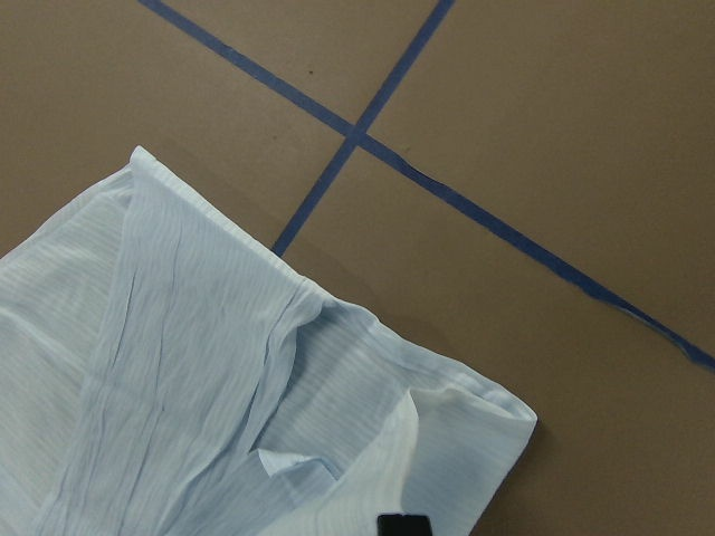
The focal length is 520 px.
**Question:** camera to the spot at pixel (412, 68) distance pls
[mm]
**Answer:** It's roughly 366 mm from the lens.

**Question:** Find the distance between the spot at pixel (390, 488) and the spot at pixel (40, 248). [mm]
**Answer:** 338 mm

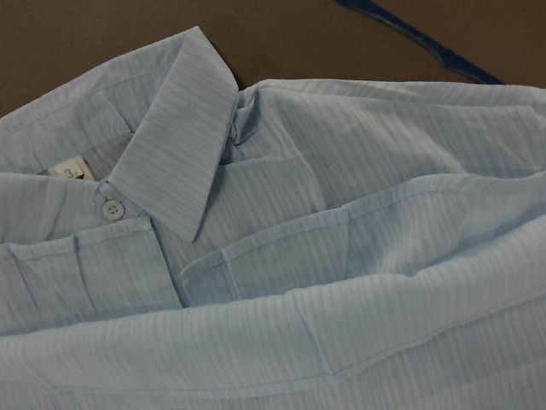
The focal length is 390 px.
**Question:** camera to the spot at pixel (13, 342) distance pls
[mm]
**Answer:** It's roughly 271 mm from the lens.

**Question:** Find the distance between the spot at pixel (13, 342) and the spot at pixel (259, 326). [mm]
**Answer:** 179 mm

